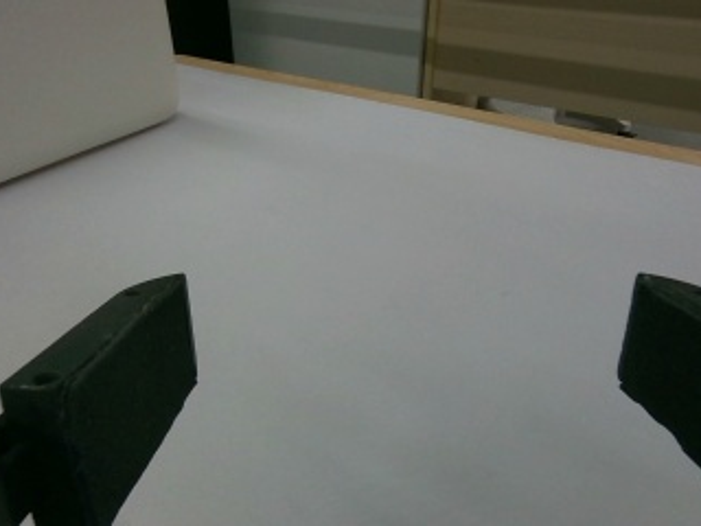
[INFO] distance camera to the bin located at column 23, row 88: 0.31 meters
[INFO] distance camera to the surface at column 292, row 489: 0.16 meters
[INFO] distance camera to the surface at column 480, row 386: 0.19 meters
